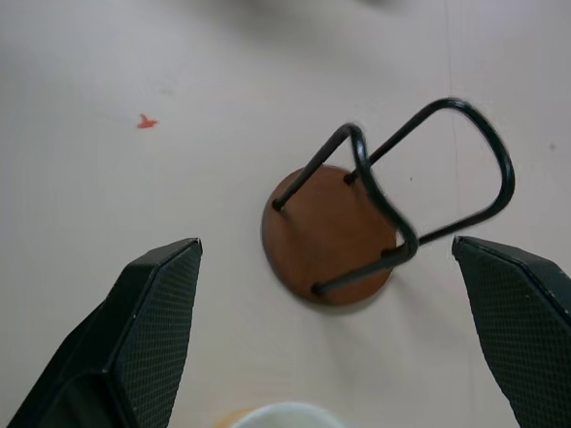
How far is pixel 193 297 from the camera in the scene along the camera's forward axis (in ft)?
0.321

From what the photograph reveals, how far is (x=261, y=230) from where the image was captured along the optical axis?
0.260 meters

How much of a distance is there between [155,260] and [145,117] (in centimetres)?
20.2

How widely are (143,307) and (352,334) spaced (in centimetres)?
21.0

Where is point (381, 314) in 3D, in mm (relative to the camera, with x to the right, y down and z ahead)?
(66, 70, 266)

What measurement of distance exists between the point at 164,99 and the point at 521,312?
0.825 feet

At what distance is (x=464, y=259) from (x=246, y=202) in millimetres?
179

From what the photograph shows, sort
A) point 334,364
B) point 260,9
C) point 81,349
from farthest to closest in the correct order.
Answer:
point 260,9, point 334,364, point 81,349

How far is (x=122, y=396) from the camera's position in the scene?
0.061 meters

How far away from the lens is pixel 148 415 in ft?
0.224

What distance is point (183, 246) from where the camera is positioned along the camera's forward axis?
0.093 m

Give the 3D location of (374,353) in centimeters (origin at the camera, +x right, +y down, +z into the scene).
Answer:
(5.9, 9.3, 25.4)

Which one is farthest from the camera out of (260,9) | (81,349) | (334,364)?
(260,9)

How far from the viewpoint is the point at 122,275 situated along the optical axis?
7.5cm

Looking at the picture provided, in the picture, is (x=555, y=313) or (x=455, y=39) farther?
(x=455, y=39)

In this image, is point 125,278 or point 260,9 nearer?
point 125,278

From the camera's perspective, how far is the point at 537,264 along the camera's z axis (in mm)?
77

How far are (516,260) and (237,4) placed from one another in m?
0.317

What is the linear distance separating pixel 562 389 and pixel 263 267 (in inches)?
7.78

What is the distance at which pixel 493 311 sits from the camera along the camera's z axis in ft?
0.282

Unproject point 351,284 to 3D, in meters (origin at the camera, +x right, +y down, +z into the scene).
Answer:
(0.045, 0.048, 0.261)

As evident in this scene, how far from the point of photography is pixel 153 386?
70 millimetres

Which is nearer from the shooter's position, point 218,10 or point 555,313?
point 555,313
